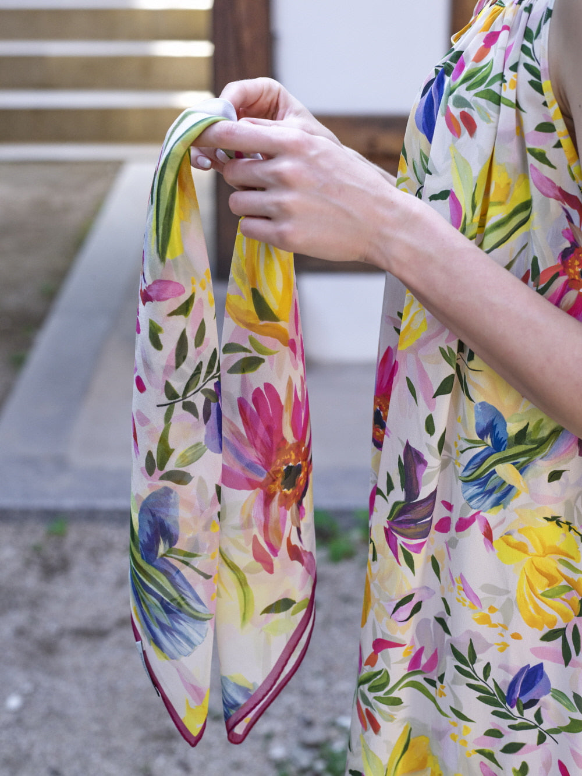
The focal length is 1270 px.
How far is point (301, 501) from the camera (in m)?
0.897
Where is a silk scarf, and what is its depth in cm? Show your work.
Position in the image: (219, 464)
Opposite edges: (195, 110), (233, 739)
Size in the image = √((233 − 195)² + (739 − 110)²) = 630 px
Physical size ≈ 43.0 cm
Distance = focal length × physical size ÷ size in the image = 1270 × 43.0 ÷ 630 = 86.7 cm
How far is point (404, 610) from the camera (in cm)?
85.4
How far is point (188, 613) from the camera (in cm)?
87.2
